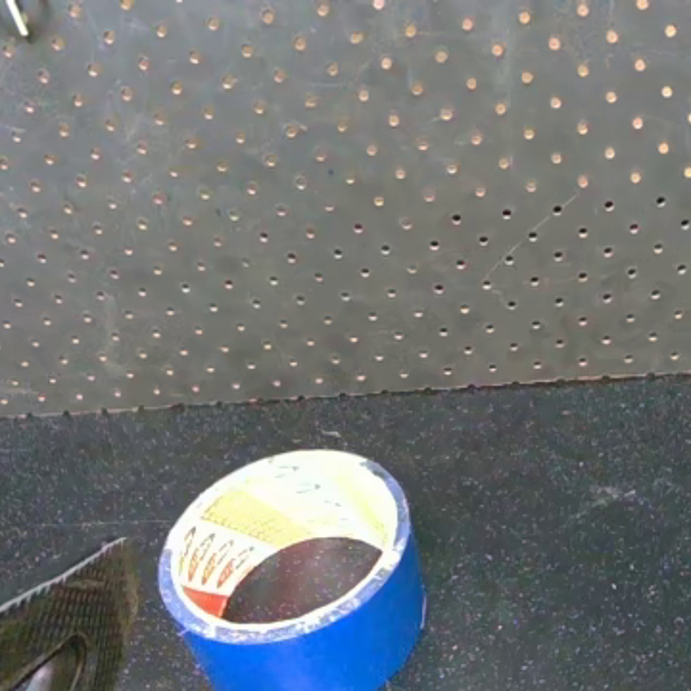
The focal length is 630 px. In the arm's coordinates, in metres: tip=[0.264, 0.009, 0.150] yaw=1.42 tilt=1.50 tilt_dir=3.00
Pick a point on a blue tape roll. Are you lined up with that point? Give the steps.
Blue tape roll: at (298, 565)
Where the gripper would land, going straight down: below the image
Error right in the image ≈ -0.076 m
Error up in the image ≈ 0.114 m
Image right, in the arm's axes = (cos(yaw), sin(yaw)) = (cos(1.42), sin(1.42)) = (0.150, 0.989)
Image up, in the arm's axes = (-sin(yaw), cos(yaw)) = (-0.989, 0.150)
Move = error right * image right + error up * image up = -0.076 * (0.150, 0.989) + 0.114 * (-0.989, 0.150) = (-0.124, -0.058) m
Target = tip + move = (0.264, 0.009) + (-0.124, -0.058) = (0.140, -0.049) m
Distance to move = sqrt((-0.124)^2 + (-0.058)^2) = 0.137 m
Lined up (within 0.02 m)? 0.137 >= 0.02, so no
